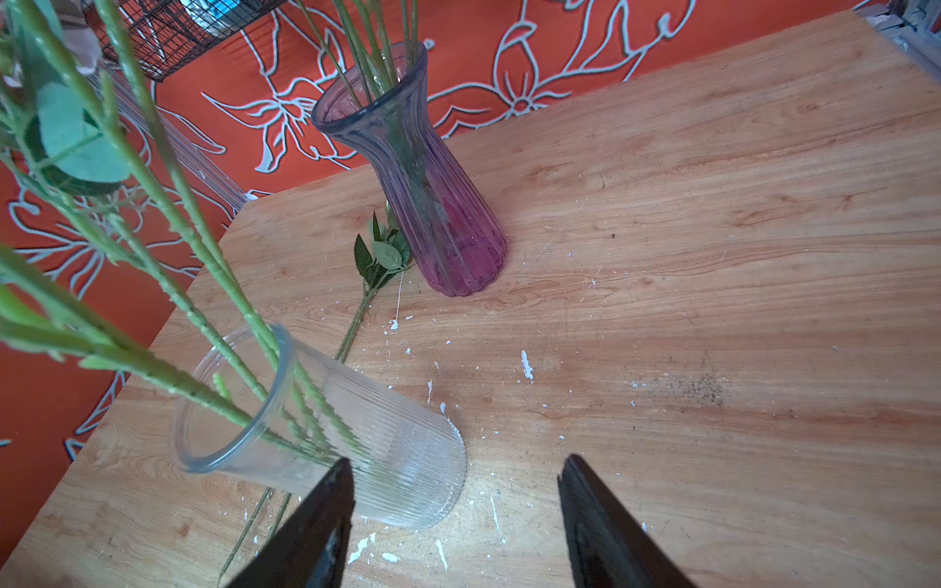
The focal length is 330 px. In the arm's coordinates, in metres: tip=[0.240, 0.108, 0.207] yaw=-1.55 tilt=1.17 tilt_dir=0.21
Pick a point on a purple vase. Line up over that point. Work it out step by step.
Purple vase: at (446, 219)
Where the gripper would land: (568, 523)
Error right in the picture ≈ -0.051 m
Error up in the picture ≈ 0.222 m
Picture right, in the arm's axes = (cos(yaw), sin(yaw)) = (cos(-1.55), sin(-1.55)) = (0.021, -1.000)
Picture up, in the arm's axes = (-sin(yaw), cos(yaw)) = (1.000, 0.021)
Move = error right × picture right + error up × picture up = -0.051 × (0.021, -1.000) + 0.222 × (1.000, 0.021) = (0.221, 0.056) m
New position = tip + move = (0.240, 0.108) + (0.221, 0.056) = (0.461, 0.164) m
Length of the move = √(0.221² + 0.056²) = 0.228 m
Lined up before the move (within 0.02 m)? 0.228 ≥ 0.02, so no
